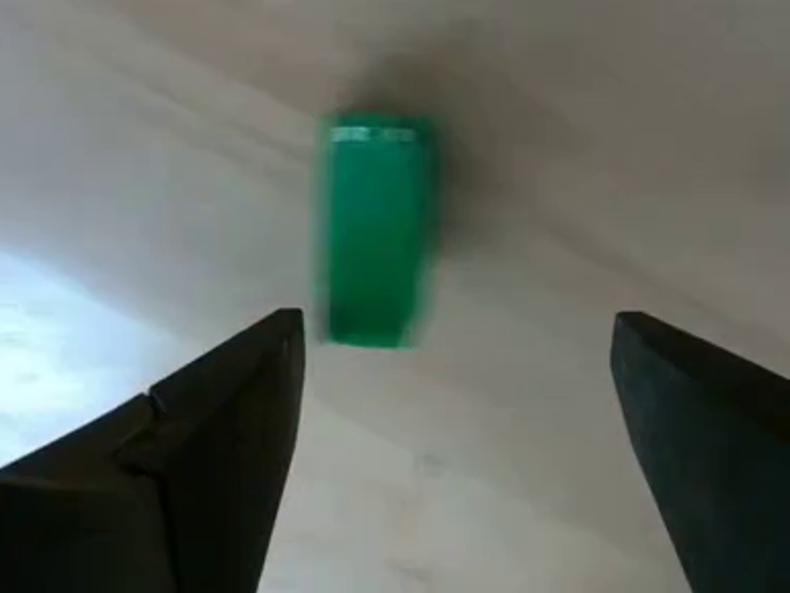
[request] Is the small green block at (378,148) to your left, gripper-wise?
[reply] Yes
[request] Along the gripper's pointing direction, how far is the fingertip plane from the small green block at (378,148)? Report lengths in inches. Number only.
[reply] 0.3
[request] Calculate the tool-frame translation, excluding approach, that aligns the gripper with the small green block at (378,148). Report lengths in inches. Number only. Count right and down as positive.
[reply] [-0.6, -1.2]
